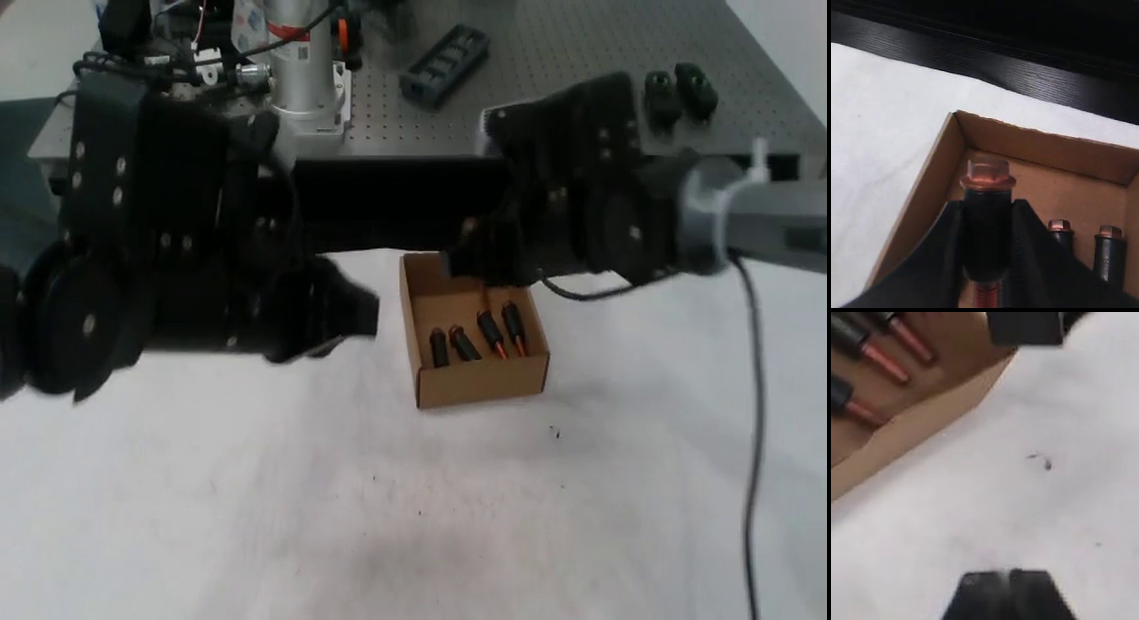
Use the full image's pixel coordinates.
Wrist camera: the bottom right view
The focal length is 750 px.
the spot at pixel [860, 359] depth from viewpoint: 373 mm.
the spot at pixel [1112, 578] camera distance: 374 mm.
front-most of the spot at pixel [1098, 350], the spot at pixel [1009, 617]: The spot at pixel [1009, 617].
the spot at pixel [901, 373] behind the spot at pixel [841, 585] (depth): 56 mm.
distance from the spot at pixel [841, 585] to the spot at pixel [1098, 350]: 223 mm.
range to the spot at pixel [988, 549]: 354 mm.
